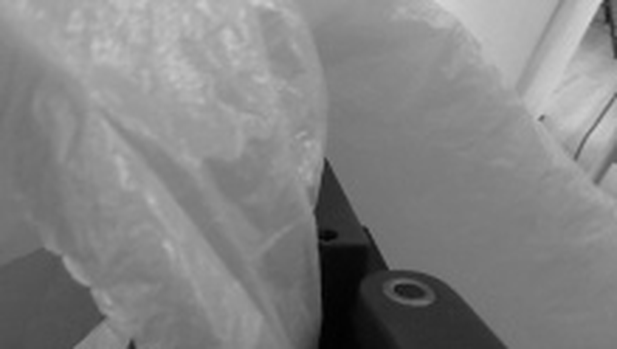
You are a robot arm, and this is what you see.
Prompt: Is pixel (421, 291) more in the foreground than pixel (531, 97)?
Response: yep

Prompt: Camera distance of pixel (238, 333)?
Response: 6.5 centimetres

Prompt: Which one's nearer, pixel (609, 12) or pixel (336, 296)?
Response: pixel (336, 296)

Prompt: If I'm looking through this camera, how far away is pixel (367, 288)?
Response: 7.4 centimetres

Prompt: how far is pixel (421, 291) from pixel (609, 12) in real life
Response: 470.6 centimetres

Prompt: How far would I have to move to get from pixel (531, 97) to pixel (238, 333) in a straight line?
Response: 215.0 centimetres

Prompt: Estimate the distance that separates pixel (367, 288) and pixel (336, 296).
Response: 0.8 centimetres

